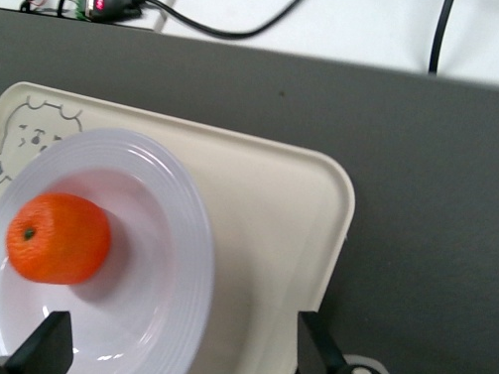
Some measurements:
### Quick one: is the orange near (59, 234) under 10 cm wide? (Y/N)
Y

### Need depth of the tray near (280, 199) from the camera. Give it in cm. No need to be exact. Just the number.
26

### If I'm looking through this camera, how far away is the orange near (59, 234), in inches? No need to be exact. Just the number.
10

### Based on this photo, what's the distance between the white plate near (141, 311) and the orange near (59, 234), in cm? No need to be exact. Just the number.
8

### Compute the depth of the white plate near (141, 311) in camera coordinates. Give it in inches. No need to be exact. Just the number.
11

